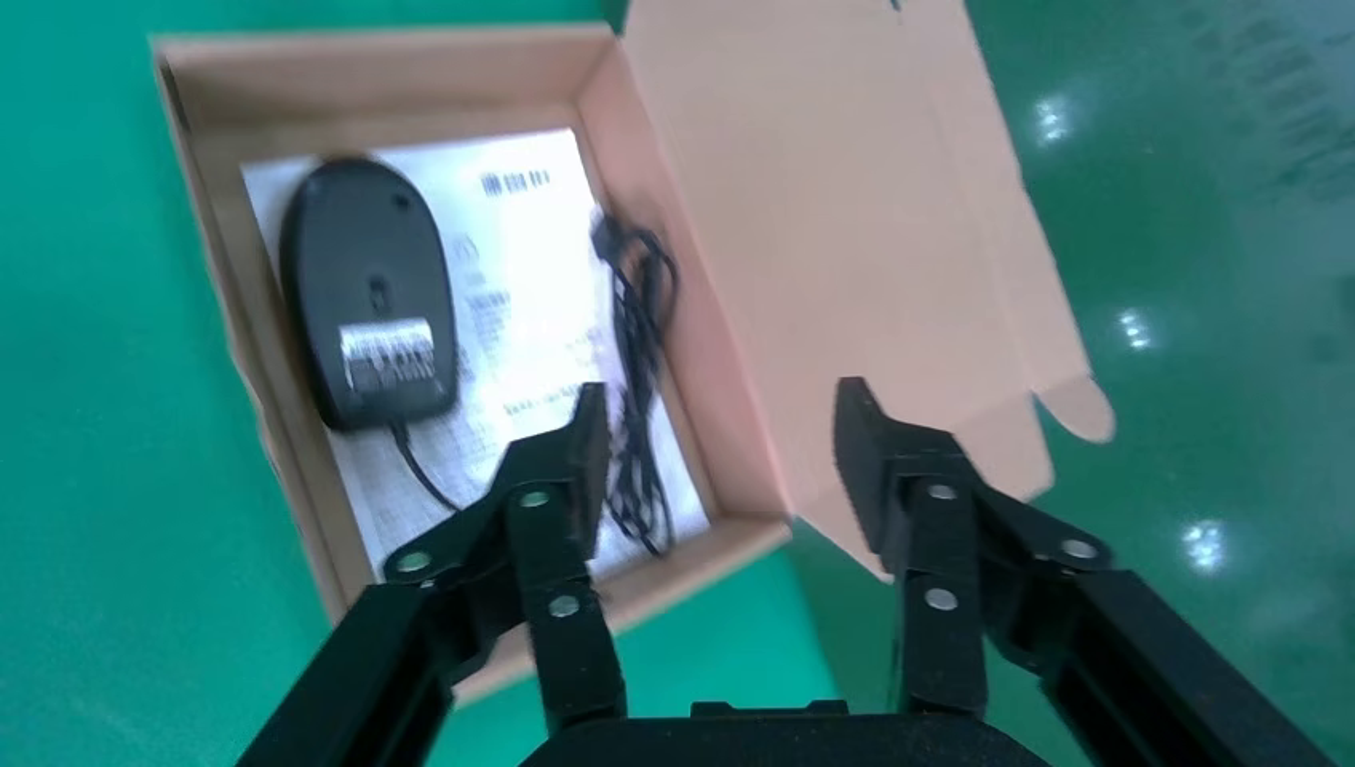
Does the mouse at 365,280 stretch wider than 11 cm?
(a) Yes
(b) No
b
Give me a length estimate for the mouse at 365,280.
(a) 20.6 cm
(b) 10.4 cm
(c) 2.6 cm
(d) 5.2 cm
b
